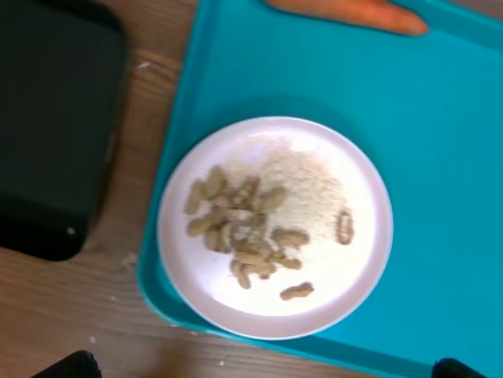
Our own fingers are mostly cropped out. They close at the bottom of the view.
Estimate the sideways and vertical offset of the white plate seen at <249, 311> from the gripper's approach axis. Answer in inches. Aligning the claw with the white plate seen at <249, 311> in the gripper's frame takes 0.6 in left and 6.0 in down.
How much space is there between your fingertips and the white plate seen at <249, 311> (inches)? The white plate seen at <249, 311> is 10.7 in away.
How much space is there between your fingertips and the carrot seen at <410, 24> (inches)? The carrot seen at <410, 24> is 11.3 in away.
